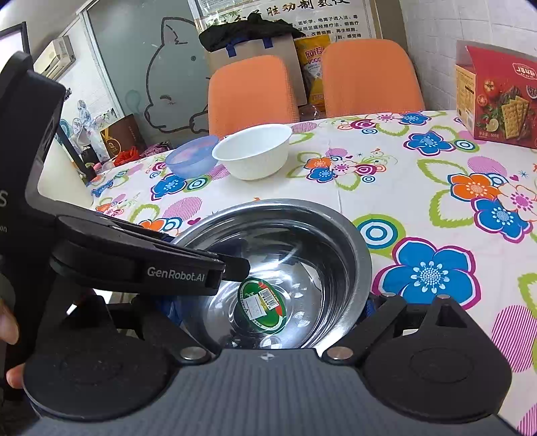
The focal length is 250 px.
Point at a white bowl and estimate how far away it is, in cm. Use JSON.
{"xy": [258, 143], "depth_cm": 38.6}
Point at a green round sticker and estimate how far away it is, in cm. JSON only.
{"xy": [261, 303], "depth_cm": 14.6}
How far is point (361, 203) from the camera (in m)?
0.251
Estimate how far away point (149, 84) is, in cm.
137.4
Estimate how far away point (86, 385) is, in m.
0.034
